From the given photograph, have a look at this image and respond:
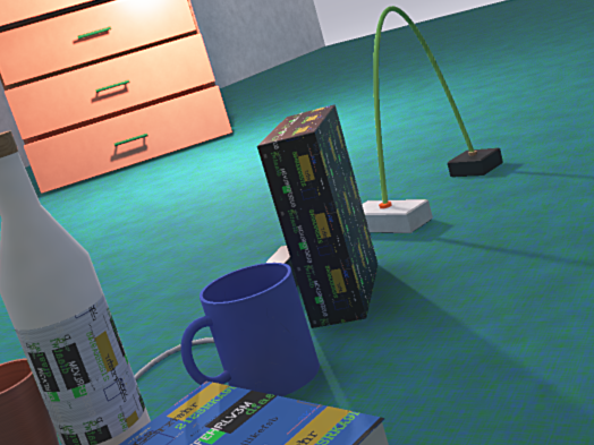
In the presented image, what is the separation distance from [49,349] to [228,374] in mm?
177

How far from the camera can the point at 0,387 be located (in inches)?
27.13

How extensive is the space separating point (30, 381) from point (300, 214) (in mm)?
307

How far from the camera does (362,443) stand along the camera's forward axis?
0.538 metres

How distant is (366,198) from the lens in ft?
4.159

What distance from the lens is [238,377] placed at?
2.314 ft

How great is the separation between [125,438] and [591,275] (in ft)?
1.549

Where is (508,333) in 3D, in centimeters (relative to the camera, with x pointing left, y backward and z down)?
(-19.3, -69.7, 10.1)

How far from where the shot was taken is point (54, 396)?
0.618 metres

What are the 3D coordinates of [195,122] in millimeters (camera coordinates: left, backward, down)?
(319, -2378, -313)

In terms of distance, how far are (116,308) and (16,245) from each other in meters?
0.502

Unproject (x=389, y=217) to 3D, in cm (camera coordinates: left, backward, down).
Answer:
(-12.7, -105.0, -0.6)

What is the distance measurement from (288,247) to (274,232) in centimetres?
42.6

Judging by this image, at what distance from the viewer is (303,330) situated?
713 millimetres

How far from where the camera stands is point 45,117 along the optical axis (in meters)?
2.297

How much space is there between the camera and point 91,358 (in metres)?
0.614

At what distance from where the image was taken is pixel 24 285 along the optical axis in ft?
1.931
